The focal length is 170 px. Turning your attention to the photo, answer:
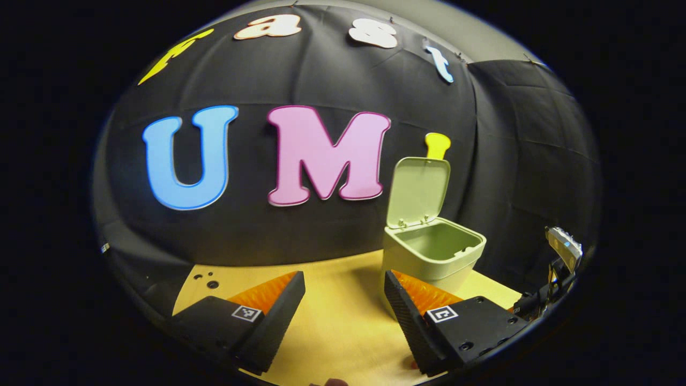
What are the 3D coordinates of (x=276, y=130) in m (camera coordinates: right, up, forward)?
(-0.175, 0.200, 0.392)

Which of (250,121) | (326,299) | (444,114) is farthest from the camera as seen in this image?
(444,114)

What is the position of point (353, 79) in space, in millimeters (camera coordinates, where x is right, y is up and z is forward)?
(31, 413, 408)

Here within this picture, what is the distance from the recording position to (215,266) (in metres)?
0.520

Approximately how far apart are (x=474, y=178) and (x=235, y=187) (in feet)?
3.696

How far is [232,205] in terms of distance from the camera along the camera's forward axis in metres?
0.423

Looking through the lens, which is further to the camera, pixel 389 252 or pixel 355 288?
pixel 355 288

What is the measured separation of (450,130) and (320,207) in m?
0.679

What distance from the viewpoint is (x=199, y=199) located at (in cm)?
36.2

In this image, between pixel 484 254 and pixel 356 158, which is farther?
pixel 484 254

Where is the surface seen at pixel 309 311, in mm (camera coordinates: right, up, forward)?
(-100, -374, 393)

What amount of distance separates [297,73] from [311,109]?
142 millimetres

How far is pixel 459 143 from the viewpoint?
0.664 meters

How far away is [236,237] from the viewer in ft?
1.539

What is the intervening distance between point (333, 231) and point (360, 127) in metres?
0.398

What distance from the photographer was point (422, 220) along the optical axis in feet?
1.438

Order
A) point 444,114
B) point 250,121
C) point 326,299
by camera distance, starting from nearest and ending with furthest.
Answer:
point 250,121 → point 326,299 → point 444,114

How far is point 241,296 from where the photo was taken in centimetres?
8.3

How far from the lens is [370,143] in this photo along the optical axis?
497mm

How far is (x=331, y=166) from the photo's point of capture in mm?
480

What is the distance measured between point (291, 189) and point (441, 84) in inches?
32.03

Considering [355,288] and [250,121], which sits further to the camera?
[355,288]

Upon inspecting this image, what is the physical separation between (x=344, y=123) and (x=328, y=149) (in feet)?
0.325
